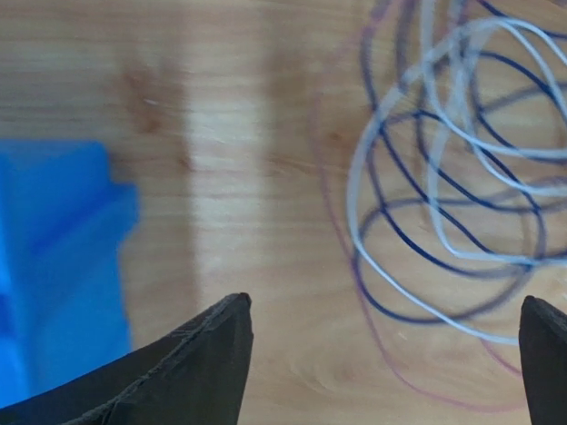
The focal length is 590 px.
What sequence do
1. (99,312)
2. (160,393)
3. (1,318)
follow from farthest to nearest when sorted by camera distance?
(99,312) → (1,318) → (160,393)

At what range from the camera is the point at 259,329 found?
26.6cm

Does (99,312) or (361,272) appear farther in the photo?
(361,272)

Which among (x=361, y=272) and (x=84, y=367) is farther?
(x=361, y=272)

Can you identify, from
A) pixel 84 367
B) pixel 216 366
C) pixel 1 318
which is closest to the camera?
pixel 216 366

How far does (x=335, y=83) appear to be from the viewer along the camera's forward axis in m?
0.237

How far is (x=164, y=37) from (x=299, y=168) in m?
0.071

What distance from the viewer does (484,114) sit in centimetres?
23.6

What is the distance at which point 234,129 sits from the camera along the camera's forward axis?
244 millimetres

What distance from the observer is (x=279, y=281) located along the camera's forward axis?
0.260 metres

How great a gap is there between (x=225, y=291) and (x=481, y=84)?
0.139 metres

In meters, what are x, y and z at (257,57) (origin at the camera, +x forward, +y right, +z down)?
(0.236, -0.009, -0.060)

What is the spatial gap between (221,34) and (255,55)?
1.5 cm

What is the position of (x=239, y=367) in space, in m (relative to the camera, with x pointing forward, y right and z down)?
(0.139, -0.010, 0.036)

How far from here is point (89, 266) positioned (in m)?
0.202

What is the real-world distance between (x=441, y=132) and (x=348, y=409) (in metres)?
0.136

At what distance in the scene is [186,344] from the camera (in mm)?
111

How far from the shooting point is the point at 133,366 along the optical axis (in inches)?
3.97

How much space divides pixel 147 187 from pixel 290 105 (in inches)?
2.62

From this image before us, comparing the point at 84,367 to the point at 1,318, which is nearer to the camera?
the point at 1,318

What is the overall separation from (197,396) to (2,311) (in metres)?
0.059

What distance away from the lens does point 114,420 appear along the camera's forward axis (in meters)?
0.080

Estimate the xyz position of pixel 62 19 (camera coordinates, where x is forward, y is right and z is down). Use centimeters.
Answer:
(23.6, -7.9, -7.1)
